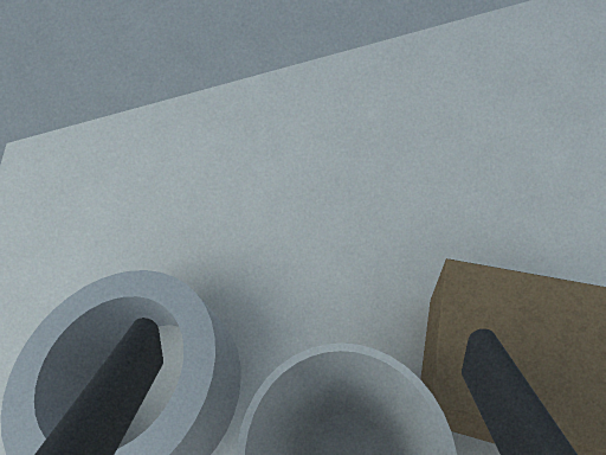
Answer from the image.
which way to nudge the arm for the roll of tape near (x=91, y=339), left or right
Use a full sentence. The roll of tape near (x=91, y=339) is positioned to the gripper's left.
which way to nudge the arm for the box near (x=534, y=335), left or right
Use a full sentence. The box near (x=534, y=335) is positioned to the gripper's right.
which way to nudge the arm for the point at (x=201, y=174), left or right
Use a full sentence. The point at (x=201, y=174) is positioned to the gripper's left.
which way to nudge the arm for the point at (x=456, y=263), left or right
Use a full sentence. The point at (x=456, y=263) is positioned to the gripper's right.
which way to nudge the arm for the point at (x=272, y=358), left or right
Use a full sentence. The point at (x=272, y=358) is positioned to the gripper's left.
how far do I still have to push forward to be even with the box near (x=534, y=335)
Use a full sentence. The box near (x=534, y=335) lies ahead of the gripper tips, along the gripper axis, by 28mm.
